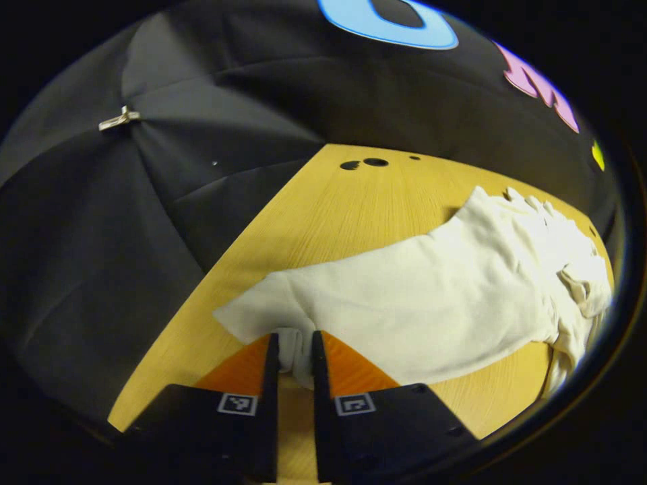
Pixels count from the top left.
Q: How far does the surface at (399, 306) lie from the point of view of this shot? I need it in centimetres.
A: 16.7
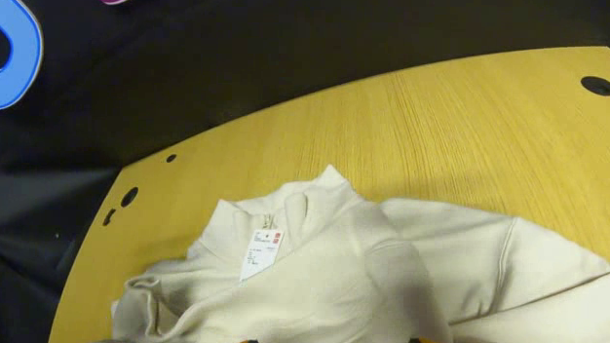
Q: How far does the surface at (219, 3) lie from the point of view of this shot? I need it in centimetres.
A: 32.5
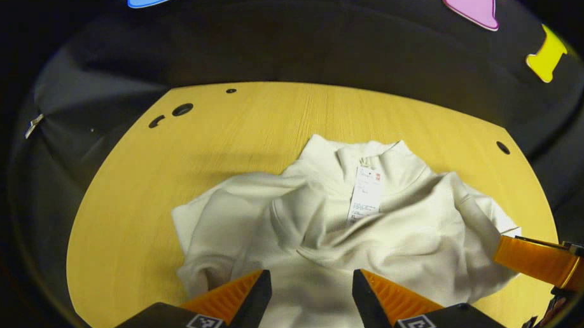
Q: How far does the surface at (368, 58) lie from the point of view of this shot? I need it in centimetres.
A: 34.3
